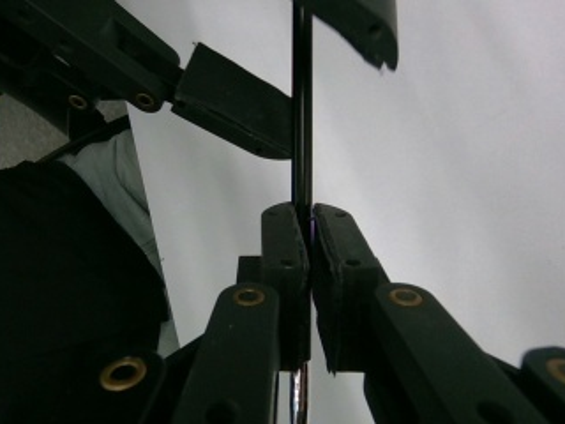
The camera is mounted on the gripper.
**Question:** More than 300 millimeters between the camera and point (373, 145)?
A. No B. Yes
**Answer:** A.

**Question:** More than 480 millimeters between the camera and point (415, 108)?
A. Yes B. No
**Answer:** B.

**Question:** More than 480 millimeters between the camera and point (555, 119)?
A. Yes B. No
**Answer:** B.

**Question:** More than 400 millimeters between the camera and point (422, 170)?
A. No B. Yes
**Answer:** A.

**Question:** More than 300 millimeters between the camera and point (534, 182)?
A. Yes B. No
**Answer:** B.

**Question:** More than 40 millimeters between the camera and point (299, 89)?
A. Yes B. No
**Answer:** A.

